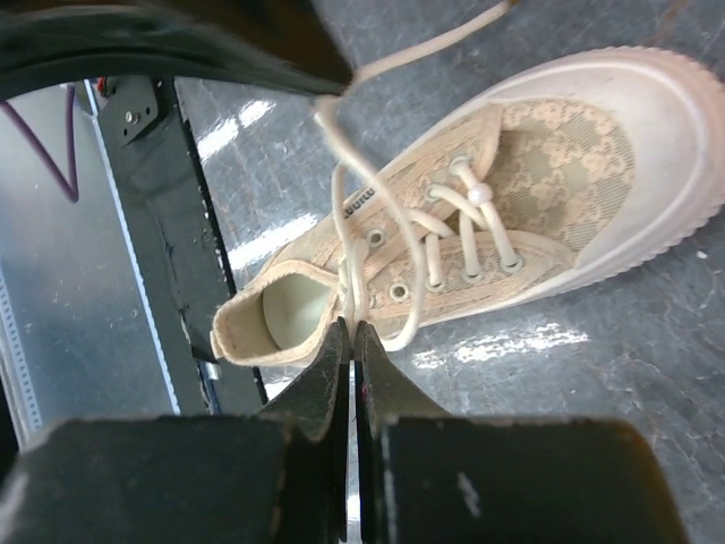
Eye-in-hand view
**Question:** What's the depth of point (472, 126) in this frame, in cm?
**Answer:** 18.4 cm

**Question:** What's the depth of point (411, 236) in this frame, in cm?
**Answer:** 18.7 cm

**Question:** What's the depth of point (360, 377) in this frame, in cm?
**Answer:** 10.1 cm

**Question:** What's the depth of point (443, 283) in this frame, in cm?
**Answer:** 19.1 cm

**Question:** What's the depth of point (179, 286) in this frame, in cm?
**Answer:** 39.3 cm

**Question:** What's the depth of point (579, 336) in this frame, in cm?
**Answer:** 21.7 cm

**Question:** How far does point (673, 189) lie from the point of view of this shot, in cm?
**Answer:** 14.8 cm

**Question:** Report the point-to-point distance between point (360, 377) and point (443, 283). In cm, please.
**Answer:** 9.9 cm

